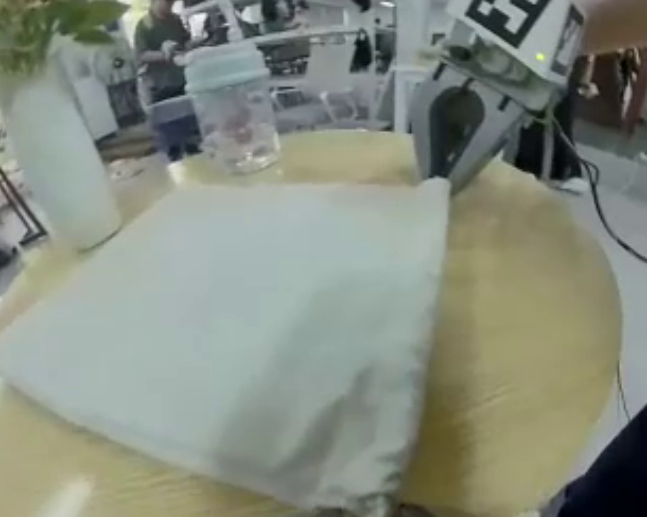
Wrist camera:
From the lens, the point at (83, 244) is about 0.310 m away.
The point at (189, 185) is at a depth of 0.385 m.
The point at (153, 185) is at a depth of 0.424 m.
The distance from the camera to the point at (117, 132) minus the distance to the point at (565, 403) comes out to 5.343 m.
Of the point at (138, 166) and the point at (221, 198), the lower depth value goes to the point at (221, 198).
The distance separating the point at (153, 185) and the point at (189, 185) is roughly 0.079 m.
